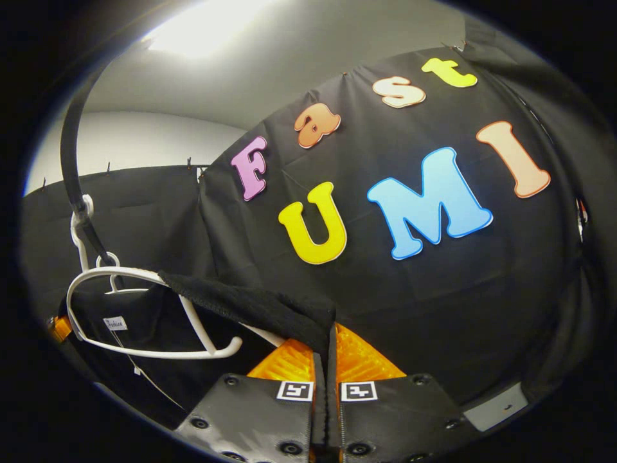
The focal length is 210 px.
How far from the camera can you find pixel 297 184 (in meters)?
0.81

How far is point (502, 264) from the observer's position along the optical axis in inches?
14.73

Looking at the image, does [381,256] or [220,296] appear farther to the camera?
[381,256]

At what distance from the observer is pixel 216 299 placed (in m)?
0.12

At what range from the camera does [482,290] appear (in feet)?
1.32

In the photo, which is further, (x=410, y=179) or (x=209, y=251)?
(x=209, y=251)

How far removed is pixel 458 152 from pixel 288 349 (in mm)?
700

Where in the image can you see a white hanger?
(196, 326)

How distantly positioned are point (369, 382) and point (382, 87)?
98.2cm

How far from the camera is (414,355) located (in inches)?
19.31

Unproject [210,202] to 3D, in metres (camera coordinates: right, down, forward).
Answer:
(-0.575, -0.194, 1.097)

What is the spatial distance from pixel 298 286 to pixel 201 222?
0.74m

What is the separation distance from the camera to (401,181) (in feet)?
1.90

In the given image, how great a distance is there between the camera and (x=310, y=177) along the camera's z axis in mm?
776

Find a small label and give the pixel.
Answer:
(115,324)

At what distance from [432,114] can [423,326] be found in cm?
80.9

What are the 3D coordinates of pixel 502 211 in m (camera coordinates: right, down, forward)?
(0.548, -0.071, 0.388)

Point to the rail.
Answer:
(69, 154)

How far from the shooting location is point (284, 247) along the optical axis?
31.51 inches

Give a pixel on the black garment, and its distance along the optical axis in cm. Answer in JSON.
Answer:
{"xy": [248, 305], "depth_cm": 12.6}

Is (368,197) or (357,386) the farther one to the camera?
(368,197)
